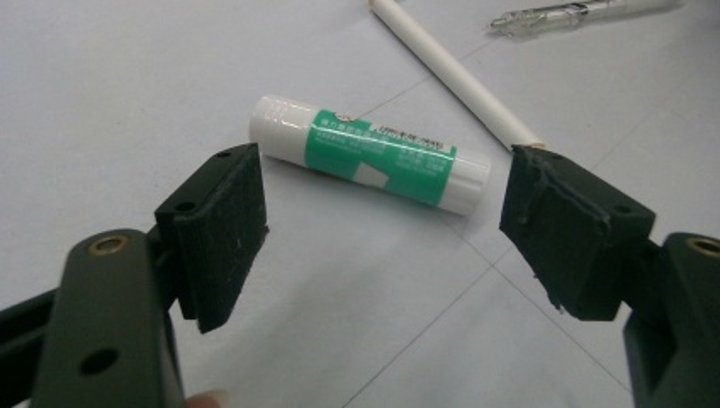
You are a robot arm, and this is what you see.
I'd like to know how much farther the spot at pixel [350, 72] is than the spot at pixel [534, 351] from where the camera is. (in centimeters)
about 7.6 centimetres
From the viewpoint of this shot, is the spot at pixel [464, 305] under 6 centimetres away?
no
Estimate the distance from the camera to the spot at pixel [303, 279]. (in centimeters)
about 13.6 centimetres
Can you tell if the spot at pixel [656, 362] is more than 4 centimetres away from the camera?
yes
ok so the spot at pixel [241, 114] and the spot at pixel [421, 165], which one is further away from the camera in this shot
the spot at pixel [241, 114]
how far apart the spot at pixel [464, 305] and the spot at pixel [421, 165]
(in centimeters)
about 5.3 centimetres
